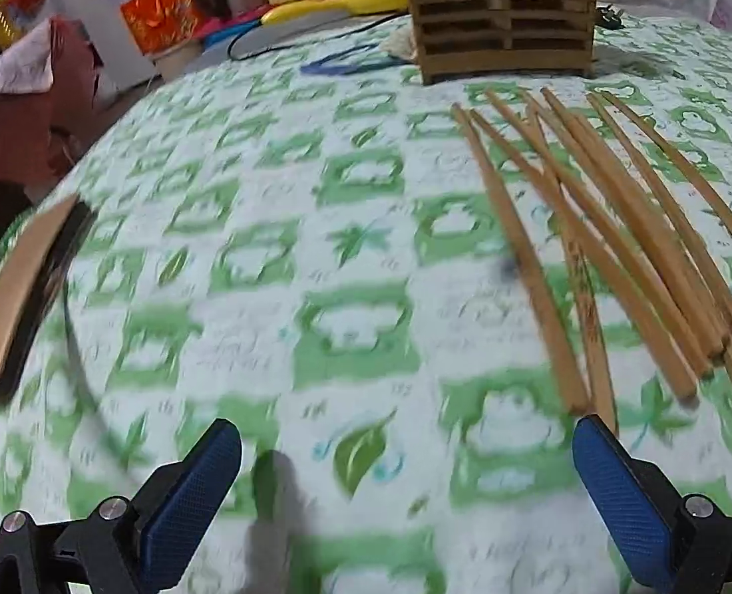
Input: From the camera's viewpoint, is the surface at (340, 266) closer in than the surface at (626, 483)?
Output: No
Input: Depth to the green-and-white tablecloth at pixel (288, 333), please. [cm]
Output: 15
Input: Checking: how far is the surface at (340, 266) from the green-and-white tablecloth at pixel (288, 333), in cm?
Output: 4
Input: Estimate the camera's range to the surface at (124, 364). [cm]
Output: 16
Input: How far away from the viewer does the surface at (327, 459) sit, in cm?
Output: 12
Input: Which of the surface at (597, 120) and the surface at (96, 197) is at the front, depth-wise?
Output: surface at (597, 120)
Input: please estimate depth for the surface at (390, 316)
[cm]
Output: 15
